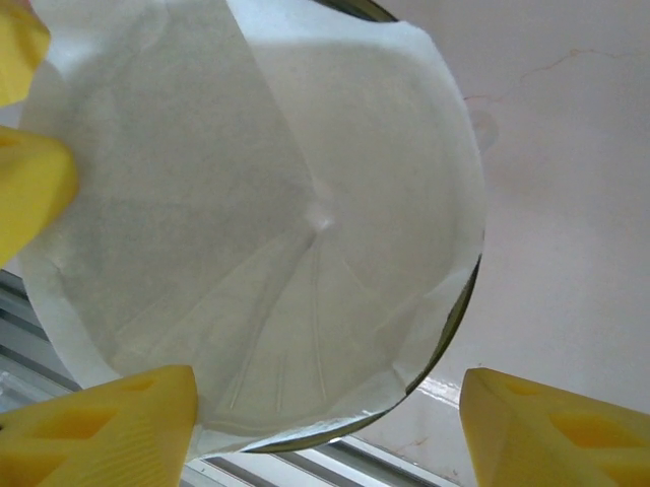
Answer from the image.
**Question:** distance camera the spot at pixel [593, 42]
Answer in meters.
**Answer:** 0.217m

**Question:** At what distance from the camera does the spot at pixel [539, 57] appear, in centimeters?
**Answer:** 22.3cm

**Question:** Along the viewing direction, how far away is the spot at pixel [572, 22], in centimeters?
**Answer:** 21.8cm

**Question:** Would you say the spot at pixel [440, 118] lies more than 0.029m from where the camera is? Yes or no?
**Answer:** yes

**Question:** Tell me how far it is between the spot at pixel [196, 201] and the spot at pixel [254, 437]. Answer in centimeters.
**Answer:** 6.7cm

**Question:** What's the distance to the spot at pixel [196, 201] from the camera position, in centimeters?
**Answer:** 11.7cm

